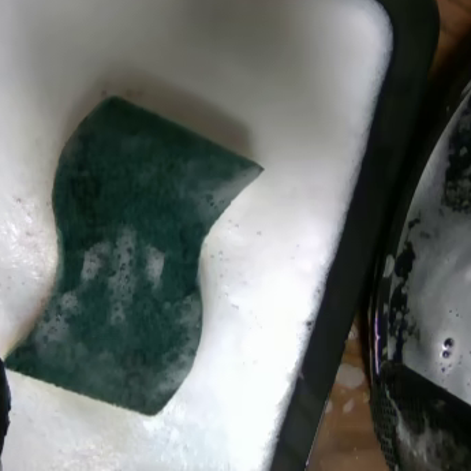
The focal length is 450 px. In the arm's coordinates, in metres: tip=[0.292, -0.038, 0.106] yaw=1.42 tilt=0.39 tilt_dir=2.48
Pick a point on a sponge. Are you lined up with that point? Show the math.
Sponge: at (139, 254)
Spot straight below the gripper: (147, 287)
Offset right in the image ≈ -0.003 m
Offset up in the image ≈ 0.014 m
Image right, in the arm's axes = (cos(yaw), sin(yaw)) = (cos(1.42), sin(1.42)) = (0.150, 0.989)
Image up, in the arm's axes = (-sin(yaw), cos(yaw)) = (-0.989, 0.150)
Move = offset right × image right + offset up × image up = -0.003 × (0.150, 0.989) + 0.014 × (-0.989, 0.150) = (-0.014, -0.001) m
Target = tip + move = (0.292, -0.038) + (-0.014, -0.001) = (0.278, -0.039) m
Length of the move = √((-0.014)² + (-0.001)²) = 0.014 m
Lined up (within 0.02 m)? 0.014 < 0.02, so yes
